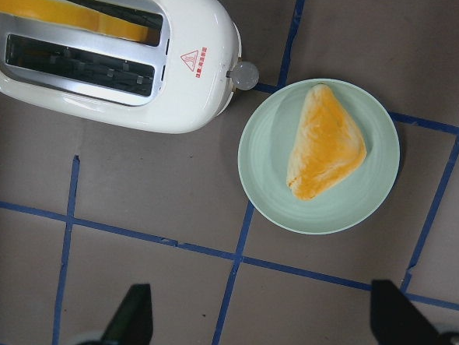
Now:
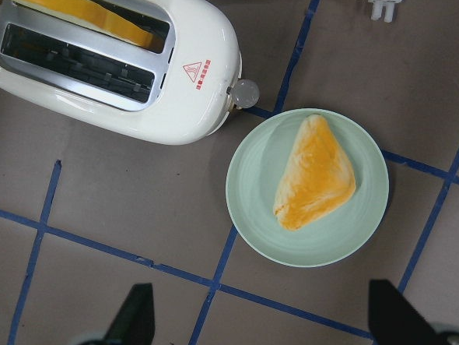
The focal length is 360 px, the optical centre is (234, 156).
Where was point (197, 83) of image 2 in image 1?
[196, 72]
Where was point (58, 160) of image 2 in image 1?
[76, 156]
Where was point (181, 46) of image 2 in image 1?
[176, 37]
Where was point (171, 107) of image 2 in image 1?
[174, 98]
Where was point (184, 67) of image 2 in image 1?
[182, 57]
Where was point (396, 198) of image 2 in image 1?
[408, 158]
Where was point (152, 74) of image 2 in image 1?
[152, 67]
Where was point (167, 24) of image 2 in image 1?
[160, 16]
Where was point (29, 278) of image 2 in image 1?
[65, 267]
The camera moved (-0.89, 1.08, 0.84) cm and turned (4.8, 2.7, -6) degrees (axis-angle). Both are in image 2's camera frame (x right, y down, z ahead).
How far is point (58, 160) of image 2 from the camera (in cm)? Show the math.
Same point in image 1: (76, 156)
Lens distortion: small
Corrected for the turn = (76, 156) rotated by (-4.8, -2.7, 6) degrees = (54, 169)
Shift in y = 169 - 160 = 9 px, too small to triangulate
Estimated depth ≈ 46.3 cm
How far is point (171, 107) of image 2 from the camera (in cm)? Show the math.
Same point in image 1: (174, 98)
Lens distortion: small
Corrected for the turn = (174, 98) rotated by (-4.8, -2.7, 6) degrees = (162, 121)
Shift in y = 121 - 107 = 14 px
Pixels from centre = 121 - 156 = -35 px
Depth = (focal length × move down - pixels from centre × move ahead) / shift = (360 × 1.08 - (-35) × 0.84) / 14 = (388.8 - (-29.4)) / 14 = 418.2 / 14 = 29.9 cm
